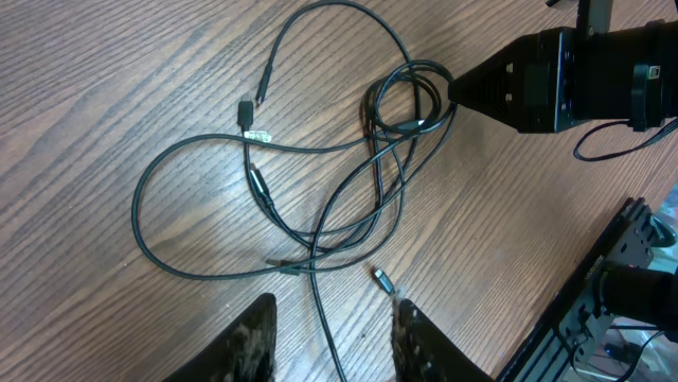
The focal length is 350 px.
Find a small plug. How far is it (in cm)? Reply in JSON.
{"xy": [246, 106], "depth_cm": 30.7}
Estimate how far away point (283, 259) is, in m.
0.318
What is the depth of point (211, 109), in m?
0.299
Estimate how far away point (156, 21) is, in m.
0.286
